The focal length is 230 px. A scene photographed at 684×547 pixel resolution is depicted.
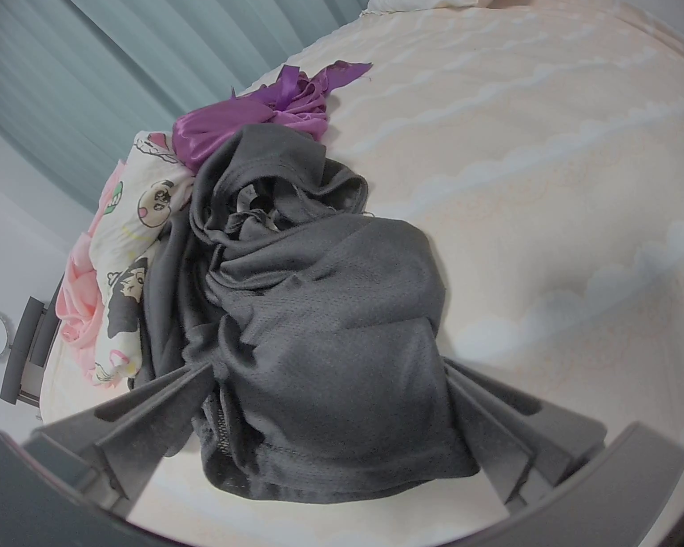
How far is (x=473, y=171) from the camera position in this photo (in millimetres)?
111

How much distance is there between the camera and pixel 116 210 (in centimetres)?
12.4

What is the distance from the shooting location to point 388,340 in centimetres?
7.7

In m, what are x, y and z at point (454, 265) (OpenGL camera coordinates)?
(0.049, 0.003, -0.097)

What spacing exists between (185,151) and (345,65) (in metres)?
0.258

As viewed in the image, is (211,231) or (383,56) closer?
(211,231)

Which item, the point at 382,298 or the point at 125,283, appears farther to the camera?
the point at 125,283

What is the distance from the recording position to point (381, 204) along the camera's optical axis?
0.129 metres

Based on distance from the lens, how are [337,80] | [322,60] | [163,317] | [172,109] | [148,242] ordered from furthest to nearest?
[172,109] > [322,60] > [337,80] > [148,242] > [163,317]

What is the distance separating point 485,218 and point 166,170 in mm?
227

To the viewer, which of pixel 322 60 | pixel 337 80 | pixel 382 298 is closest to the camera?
pixel 382 298

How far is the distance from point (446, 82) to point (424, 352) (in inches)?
8.55

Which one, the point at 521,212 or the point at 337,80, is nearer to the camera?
the point at 521,212

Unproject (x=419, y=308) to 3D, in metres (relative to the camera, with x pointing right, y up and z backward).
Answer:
(0.028, -0.013, -0.083)

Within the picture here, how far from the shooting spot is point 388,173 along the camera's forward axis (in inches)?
5.44

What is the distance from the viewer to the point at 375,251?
3.71 inches

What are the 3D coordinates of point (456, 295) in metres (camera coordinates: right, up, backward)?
(0.047, -0.010, -0.091)

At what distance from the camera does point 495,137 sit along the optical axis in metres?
0.113

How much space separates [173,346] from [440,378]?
13.5 centimetres

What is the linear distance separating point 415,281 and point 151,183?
20.1cm

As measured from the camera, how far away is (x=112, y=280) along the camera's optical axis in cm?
13.3

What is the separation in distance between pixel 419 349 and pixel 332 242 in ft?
0.185

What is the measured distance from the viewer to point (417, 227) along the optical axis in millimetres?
113
